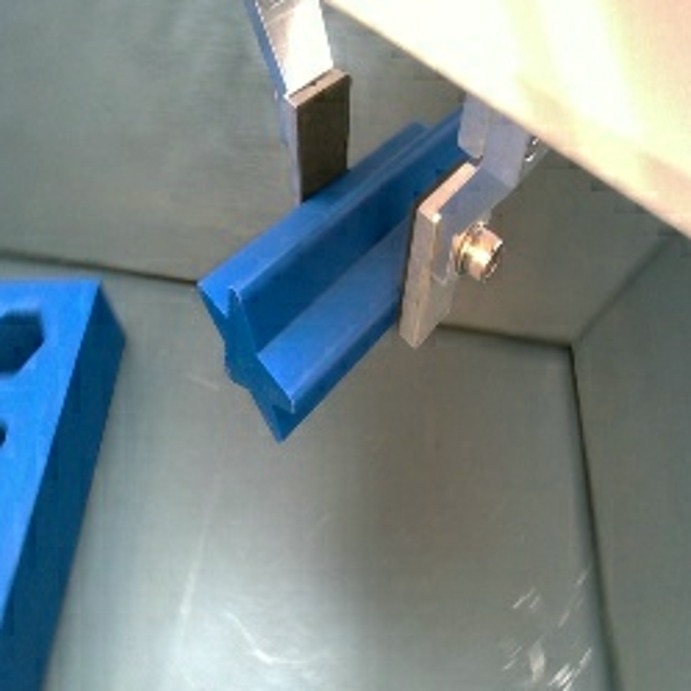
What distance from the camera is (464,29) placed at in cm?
7.3

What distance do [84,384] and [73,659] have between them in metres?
0.124

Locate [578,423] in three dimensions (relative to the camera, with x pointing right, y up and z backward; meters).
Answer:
(0.171, -0.043, -0.319)

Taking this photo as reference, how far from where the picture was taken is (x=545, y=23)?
2.53 inches

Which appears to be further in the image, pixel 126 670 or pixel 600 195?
pixel 600 195

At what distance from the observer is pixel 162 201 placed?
356mm

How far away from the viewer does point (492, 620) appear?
258mm

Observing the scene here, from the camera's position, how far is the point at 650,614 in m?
0.239

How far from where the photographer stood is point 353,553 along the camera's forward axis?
0.898 feet

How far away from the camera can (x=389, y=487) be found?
11.59 inches

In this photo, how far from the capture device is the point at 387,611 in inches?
10.19

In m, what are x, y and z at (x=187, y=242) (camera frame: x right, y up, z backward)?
(-0.132, 0.064, -0.360)

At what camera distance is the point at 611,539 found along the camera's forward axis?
266mm

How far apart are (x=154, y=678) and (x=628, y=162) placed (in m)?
0.282

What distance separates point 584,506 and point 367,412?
15.3 centimetres

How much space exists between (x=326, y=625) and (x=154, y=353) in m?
0.202

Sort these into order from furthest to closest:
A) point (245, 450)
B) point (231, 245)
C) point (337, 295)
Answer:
1. point (231, 245)
2. point (245, 450)
3. point (337, 295)

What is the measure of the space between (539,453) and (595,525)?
47 millimetres

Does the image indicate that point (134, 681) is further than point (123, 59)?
No

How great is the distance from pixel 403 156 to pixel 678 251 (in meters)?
0.266

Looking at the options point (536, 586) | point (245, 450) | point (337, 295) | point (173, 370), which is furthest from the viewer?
point (173, 370)

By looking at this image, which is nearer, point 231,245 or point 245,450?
point 245,450

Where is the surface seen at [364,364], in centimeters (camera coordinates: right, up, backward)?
(1.5, -1.1, -33.8)
